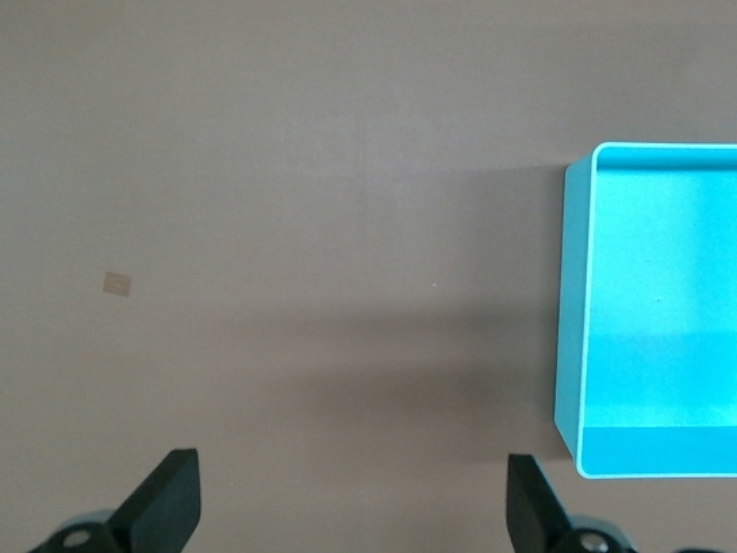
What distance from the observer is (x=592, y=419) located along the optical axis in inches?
23.14

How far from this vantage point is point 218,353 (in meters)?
0.597

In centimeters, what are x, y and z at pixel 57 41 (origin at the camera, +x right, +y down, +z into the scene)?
(-32.8, -24.9, 56.3)

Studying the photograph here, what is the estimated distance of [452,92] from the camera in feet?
1.817

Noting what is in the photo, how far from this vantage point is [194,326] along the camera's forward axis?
0.594 m

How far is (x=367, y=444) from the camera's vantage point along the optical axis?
0.603 meters

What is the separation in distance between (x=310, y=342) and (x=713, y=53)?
538 millimetres

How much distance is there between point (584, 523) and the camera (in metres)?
0.601

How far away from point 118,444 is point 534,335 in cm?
49.4

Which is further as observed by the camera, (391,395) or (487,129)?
(391,395)

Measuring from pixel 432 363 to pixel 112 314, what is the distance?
36.2 centimetres

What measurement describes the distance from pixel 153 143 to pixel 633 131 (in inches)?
20.44

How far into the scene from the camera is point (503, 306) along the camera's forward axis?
57.9 centimetres

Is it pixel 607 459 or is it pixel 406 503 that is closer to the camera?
pixel 607 459

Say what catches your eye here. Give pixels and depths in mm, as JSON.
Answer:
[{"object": "cyan bin", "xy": [572, 354], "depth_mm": 522}]

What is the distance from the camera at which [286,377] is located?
23.53 inches

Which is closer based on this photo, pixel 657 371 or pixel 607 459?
pixel 607 459

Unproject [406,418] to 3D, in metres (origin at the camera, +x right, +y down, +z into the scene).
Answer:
(0.044, 0.163, 0.598)
